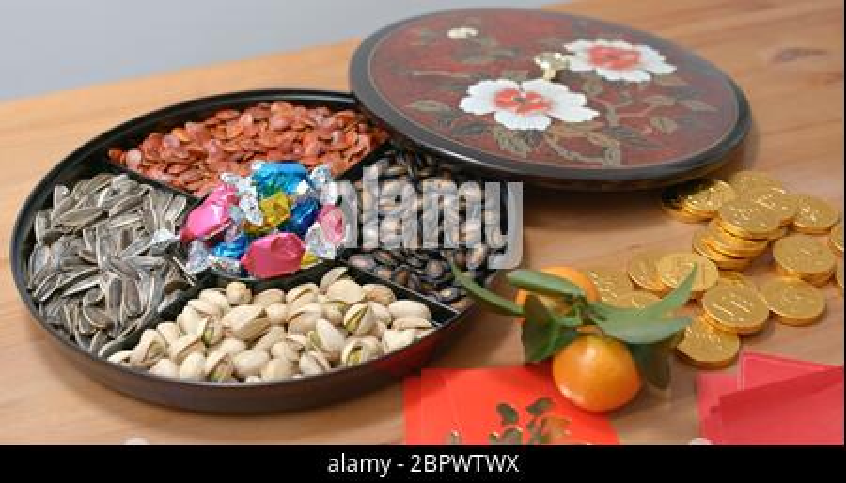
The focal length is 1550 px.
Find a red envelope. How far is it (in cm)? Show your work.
Position in the image: (519, 395)
Endpoints: (425, 373), (615, 433)
Size in pixels = √((615 − 425)² + (433 − 373)²) = 199 px
Actual size ≈ 10.8 cm
Depth = focal length × actual size / size in pixels = 1550 × 10.8 / 199 = 84.1 cm
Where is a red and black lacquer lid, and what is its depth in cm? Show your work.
Position in the image: (561, 111)
Endpoints: (350, 70), (749, 126)
Size in pixels = √((749 − 350)² + (126 − 70)²) = 403 px
Actual size ≈ 27.2 cm
Depth = focal length × actual size / size in pixels = 1550 × 27.2 / 403 = 104.6 cm
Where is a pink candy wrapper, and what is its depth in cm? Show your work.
Position in the image: (275, 256)
Endpoints: (243, 265), (303, 247)
Size in pixels = √((303 − 243)² + (265 − 247)²) = 63 px
Actual size ≈ 3.6 cm
Depth = focal length × actual size / size in pixels = 1550 × 3.6 / 63 = 88.6 cm
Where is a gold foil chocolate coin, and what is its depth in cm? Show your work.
Position in the image: (736, 309)
Endpoints: (702, 299), (767, 318)
Size in pixels = √((767 − 702)² + (318 − 299)²) = 68 px
Actual size ≈ 3.9 cm
Depth = focal length × actual size / size in pixels = 1550 × 3.9 / 68 = 88.9 cm
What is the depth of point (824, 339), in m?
0.870
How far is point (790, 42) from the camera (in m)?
1.215
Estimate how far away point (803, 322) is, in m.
0.880
